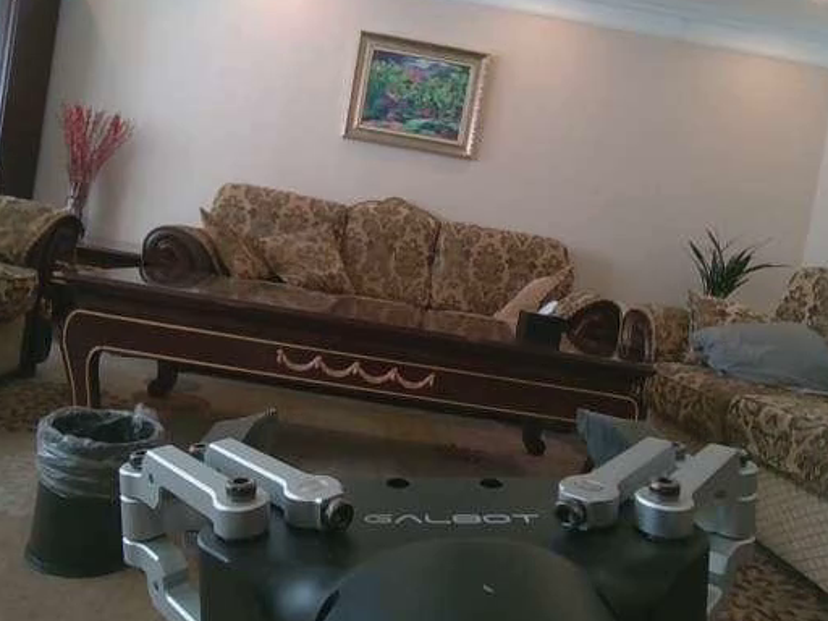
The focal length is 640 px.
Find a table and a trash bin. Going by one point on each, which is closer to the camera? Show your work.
Table: pixel (343, 337), depth ≈ 180.2 cm
Trash bin: pixel (83, 489), depth ≈ 118.9 cm
Compare the depths: 118.9 < 180.2
Closer: trash bin
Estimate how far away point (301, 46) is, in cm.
381.2
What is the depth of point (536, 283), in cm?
331.8
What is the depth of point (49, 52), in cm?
370.7
